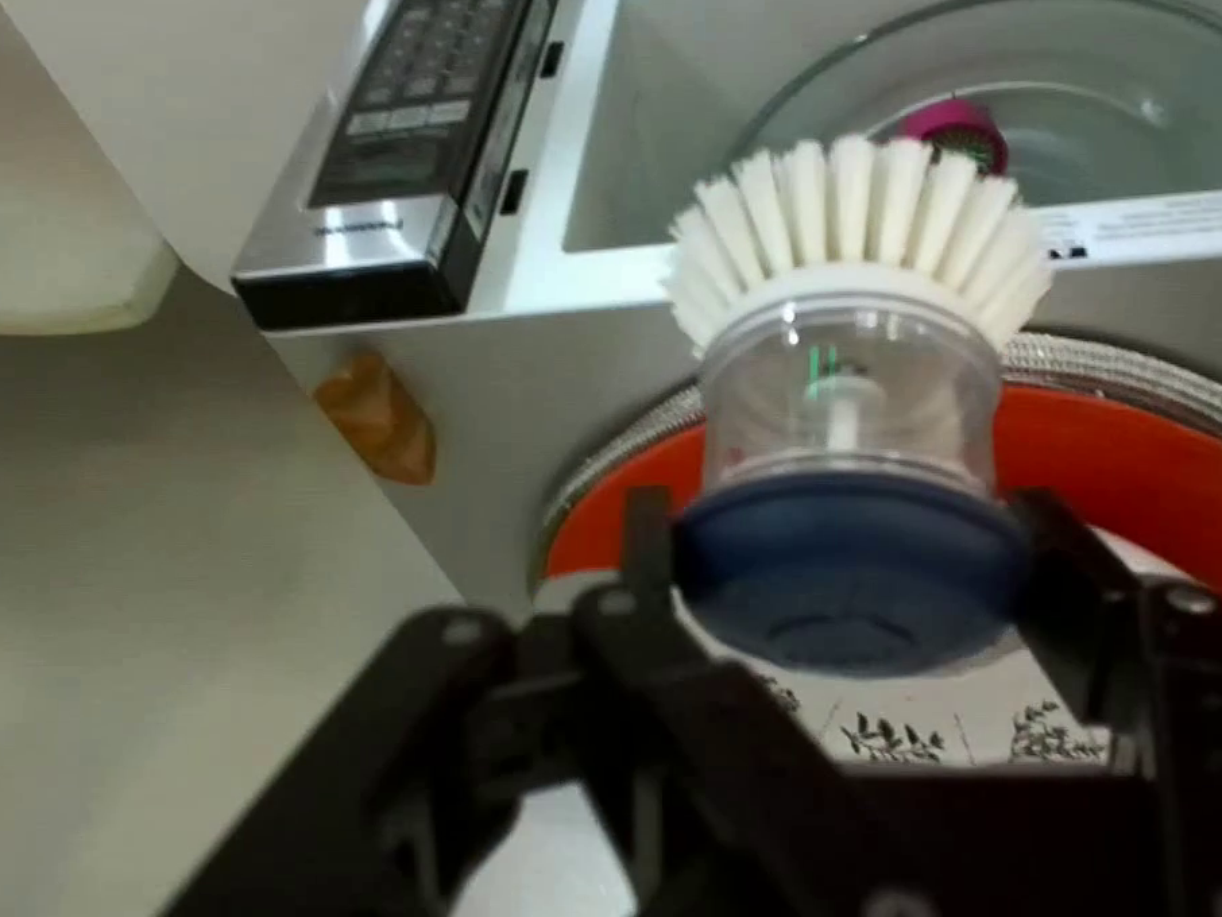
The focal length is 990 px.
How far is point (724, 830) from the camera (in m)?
0.083
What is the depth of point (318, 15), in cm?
63.4
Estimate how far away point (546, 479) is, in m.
0.471
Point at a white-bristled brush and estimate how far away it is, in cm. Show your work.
Location: (862, 217)
Endpoints: (675, 246), (1040, 241)
Size in pixels = √((1040 − 675)² + (246 − 241)²) = 365 px
Physical size ≈ 6.5 cm
Depth = focal length × physical size / size in pixels = 990 × 6.5 / 365 = 17.6 cm
